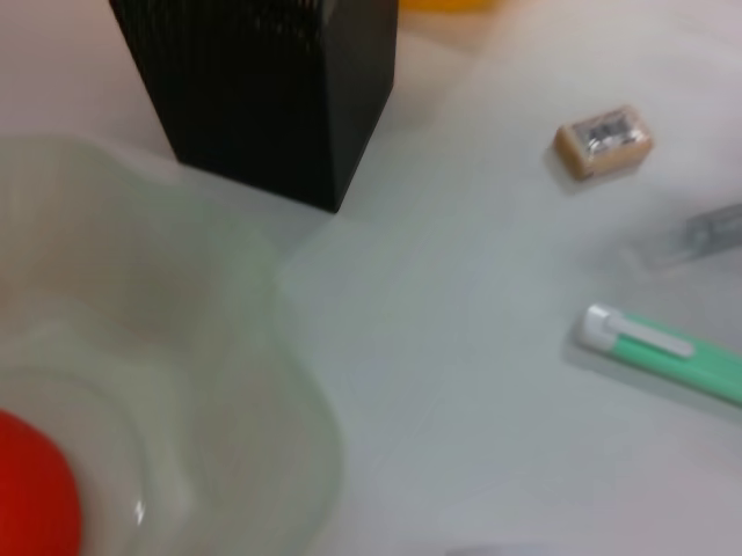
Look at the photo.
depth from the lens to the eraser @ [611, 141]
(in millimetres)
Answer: Approximately 286 mm.
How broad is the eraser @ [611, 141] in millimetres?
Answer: Approximately 23 mm.
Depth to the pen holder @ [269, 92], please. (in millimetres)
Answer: Approximately 227 mm.
